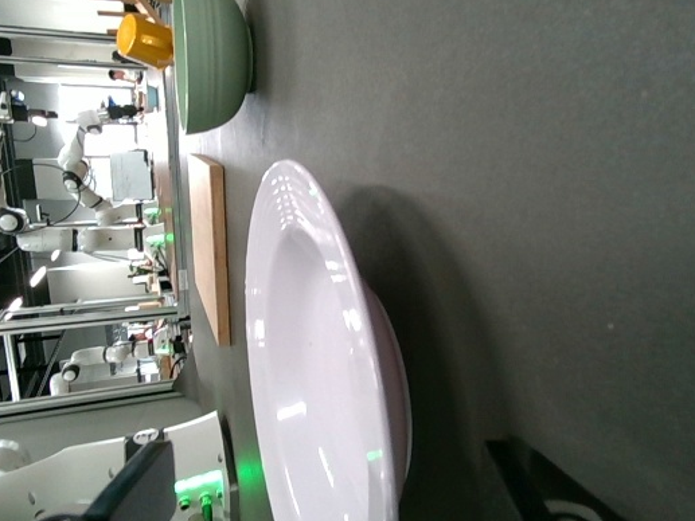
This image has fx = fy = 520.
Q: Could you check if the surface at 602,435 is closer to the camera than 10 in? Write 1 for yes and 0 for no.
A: 1
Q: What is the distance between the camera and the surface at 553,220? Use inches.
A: 5.1
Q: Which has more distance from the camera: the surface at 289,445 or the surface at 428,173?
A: surface at 289,445
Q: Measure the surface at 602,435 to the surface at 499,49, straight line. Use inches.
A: 4.1
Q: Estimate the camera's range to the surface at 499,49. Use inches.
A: 5.7
